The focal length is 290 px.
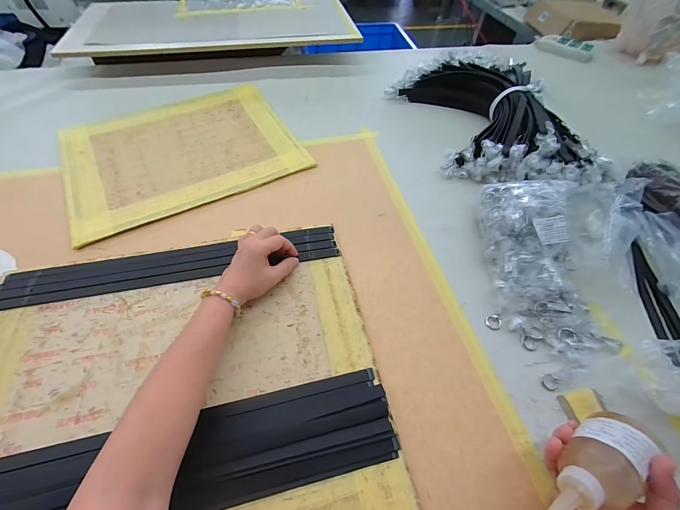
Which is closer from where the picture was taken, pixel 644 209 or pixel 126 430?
pixel 126 430

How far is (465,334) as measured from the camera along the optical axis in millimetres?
435

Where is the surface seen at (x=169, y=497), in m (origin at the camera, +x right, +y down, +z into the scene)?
(-0.156, 0.222, 0.270)

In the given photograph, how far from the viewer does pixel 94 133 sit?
0.68 metres

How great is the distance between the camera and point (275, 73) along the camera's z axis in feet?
3.11

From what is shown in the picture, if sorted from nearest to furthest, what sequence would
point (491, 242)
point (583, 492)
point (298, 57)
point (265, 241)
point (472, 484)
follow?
point (583, 492), point (472, 484), point (265, 241), point (491, 242), point (298, 57)

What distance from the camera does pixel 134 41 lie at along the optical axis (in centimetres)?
88.0

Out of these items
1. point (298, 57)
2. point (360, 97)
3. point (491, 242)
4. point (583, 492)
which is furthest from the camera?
point (298, 57)

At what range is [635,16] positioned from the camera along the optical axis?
1017 mm

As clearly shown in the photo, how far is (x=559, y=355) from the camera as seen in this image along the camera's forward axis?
41.4 cm

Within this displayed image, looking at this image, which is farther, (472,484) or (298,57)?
(298,57)

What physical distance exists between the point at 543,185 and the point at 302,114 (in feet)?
1.99

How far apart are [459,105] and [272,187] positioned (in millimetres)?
554

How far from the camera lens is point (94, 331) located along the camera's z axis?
0.41 metres

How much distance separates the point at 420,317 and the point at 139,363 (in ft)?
1.30

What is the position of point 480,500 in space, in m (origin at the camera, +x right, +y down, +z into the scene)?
(0.155, 0.270, 0.324)

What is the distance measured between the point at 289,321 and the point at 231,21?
1065 mm

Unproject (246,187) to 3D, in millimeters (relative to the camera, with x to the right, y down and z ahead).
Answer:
(-191, -140, 606)

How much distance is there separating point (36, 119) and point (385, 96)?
922 millimetres

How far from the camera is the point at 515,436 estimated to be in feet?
1.19

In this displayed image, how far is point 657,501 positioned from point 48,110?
1321mm

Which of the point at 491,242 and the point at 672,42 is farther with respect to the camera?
the point at 672,42

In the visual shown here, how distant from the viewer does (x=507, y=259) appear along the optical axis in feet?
1.54
